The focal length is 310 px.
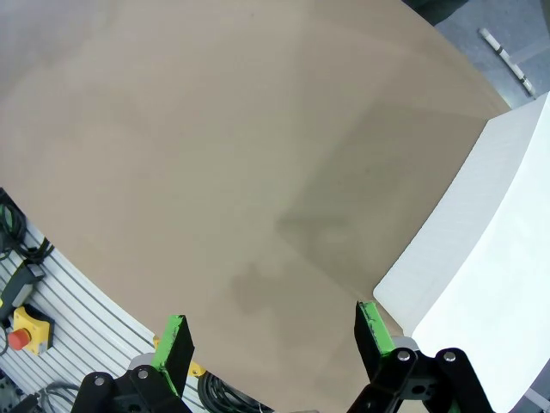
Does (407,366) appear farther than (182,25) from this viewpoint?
No

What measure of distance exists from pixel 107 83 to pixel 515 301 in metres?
0.564

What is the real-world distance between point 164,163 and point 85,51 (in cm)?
22.3

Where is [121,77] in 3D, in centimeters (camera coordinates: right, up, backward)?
(-20.6, 18.1, -35.3)

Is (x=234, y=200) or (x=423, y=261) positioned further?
(x=234, y=200)

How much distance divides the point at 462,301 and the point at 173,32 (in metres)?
0.462

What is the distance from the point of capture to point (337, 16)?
36.0 centimetres

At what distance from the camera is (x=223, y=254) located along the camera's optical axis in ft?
1.217

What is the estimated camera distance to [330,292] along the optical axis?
1.243 feet

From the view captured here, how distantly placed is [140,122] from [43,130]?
0.166m

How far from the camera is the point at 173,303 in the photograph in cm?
37.1

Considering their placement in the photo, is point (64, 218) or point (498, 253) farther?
point (64, 218)

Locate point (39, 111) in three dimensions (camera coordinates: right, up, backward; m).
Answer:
(-0.351, 0.151, -0.348)

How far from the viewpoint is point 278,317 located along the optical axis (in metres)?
0.378

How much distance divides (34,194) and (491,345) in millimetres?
619

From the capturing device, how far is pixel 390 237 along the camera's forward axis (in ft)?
1.242

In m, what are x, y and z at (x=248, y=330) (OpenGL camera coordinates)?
(-0.034, -0.150, -0.377)

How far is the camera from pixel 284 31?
1.177 ft

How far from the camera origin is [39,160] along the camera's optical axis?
0.353 metres

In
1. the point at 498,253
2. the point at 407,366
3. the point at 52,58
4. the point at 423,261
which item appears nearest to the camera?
the point at 407,366

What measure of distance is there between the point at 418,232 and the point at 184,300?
314 millimetres

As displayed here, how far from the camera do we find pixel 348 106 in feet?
1.206

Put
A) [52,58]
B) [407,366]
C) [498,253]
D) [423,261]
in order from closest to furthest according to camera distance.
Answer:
[407,366], [498,253], [423,261], [52,58]
